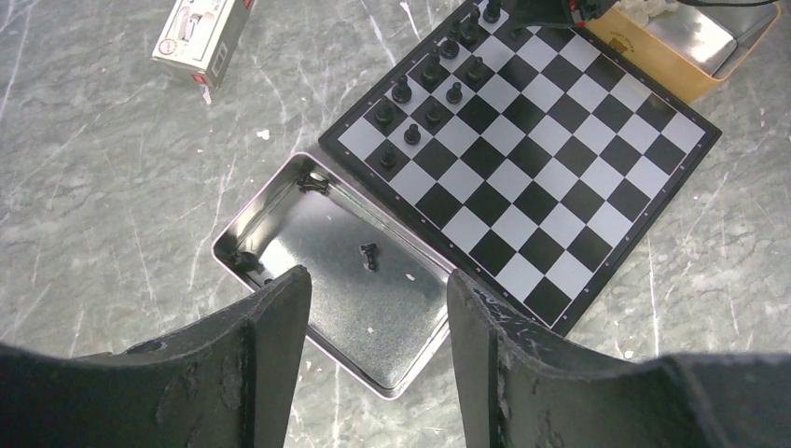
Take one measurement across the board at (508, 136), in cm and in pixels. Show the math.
Actual span ≈ 28.1 cm
Edges: (406, 58), (639, 238)
Span in the image = √((639 - 406)² + (238 - 58)²) = 294 px
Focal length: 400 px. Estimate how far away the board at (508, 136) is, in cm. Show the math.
Distance from the camera = focal length × actual span / span in the image = 400 × 28.1 / 294 = 38.2 cm
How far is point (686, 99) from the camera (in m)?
0.402
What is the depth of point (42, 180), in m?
0.379
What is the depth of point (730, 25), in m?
0.430
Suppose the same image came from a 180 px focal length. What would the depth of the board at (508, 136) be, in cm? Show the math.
Distance from the camera = focal length × actual span / span in the image = 180 × 28.1 / 294 = 17.2 cm
